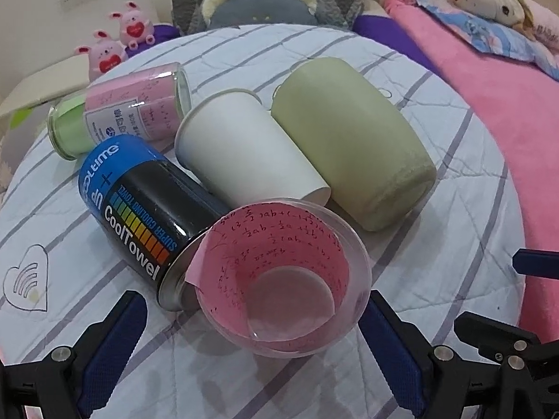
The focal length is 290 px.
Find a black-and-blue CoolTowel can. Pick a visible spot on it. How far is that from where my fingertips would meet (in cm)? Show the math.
Where the fingertips would meet: pixel (249, 289), depth ≈ 13.1 cm
Black-and-blue CoolTowel can: pixel (144, 211), depth ≈ 13.7 cm
Ahead = object depth - fingertip depth = 13.7 - 13.1 = 0.6 cm
Right of the fingertips ≈ -5.2 cm
Down from the fingertips ≈ -3.6 cm
Total distance = √(ahead² + right² + down²) = √(0.6² + (-5.2)² + (-3.6)²) = 6.4 cm
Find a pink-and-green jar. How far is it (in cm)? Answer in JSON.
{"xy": [121, 113], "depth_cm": 21.0}
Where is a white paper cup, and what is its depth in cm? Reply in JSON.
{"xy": [247, 145], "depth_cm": 15.7}
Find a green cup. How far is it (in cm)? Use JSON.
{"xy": [350, 141], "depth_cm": 14.9}
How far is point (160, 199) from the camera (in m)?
0.140
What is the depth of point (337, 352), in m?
0.142
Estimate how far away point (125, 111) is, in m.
0.210
